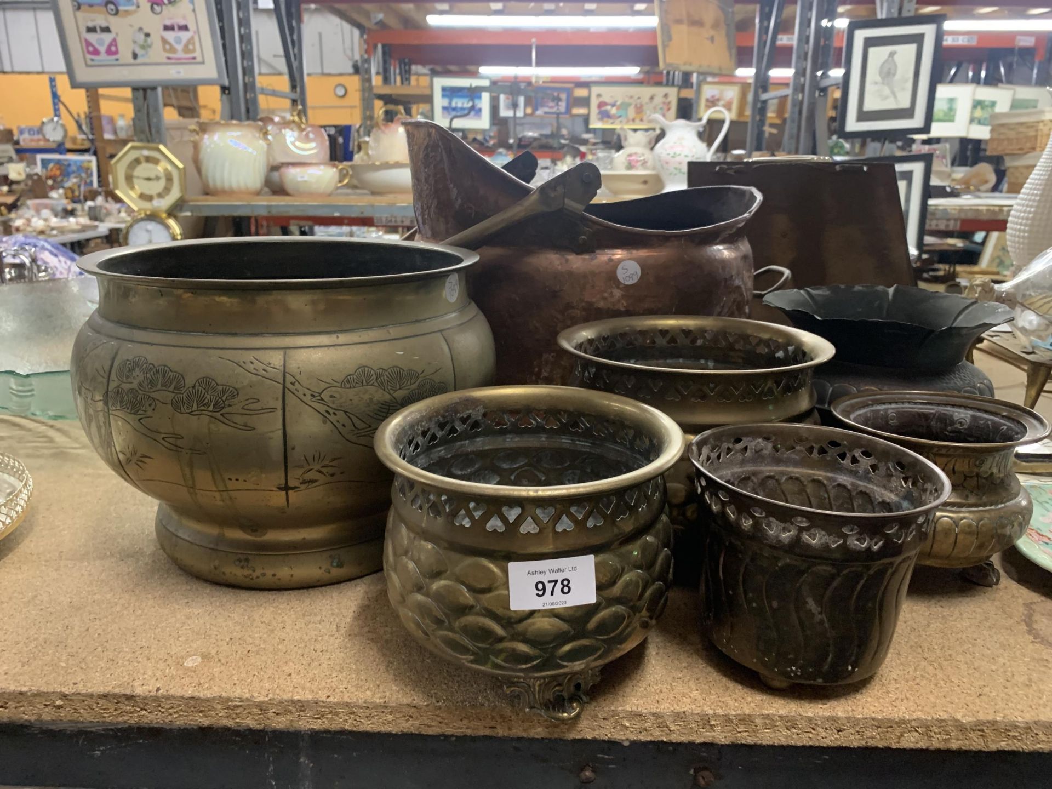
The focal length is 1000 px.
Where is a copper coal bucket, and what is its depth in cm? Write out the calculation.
Location: (582, 253)
Edge pixels: (418, 225), (781, 285)
Size in pixels = √((781 − 418)² + (285 − 225)²) = 368 px
Actual size ≈ 26.0 cm
Depth = focal length × actual size ÷ size in pixels = 1000 × 26.0 ÷ 368 = 70.7 cm
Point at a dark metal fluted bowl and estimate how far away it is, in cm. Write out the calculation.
Location: (809, 546)
Edge pixels: (799, 681), (817, 426)
Size in pixels = √((817 − 799)² + (681 − 426)²) = 256 px
Actual size ≈ 12.6 cm
Depth = focal length × actual size ÷ size in pixels = 1000 × 12.6 ÷ 256 = 49.2 cm
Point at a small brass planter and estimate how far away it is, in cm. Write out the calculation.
Location: (521, 515)
Edge pixels: (512, 386), (552, 718)
Size in pixels = √((552 − 512)² + (718 − 386)²) = 334 px
Actual size ≈ 15.9 cm
Depth = focal length × actual size ÷ size in pixels = 1000 × 15.9 ÷ 334 = 47.6 cm
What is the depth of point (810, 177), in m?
1.03
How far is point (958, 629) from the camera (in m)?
0.57
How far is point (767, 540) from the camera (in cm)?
48.3
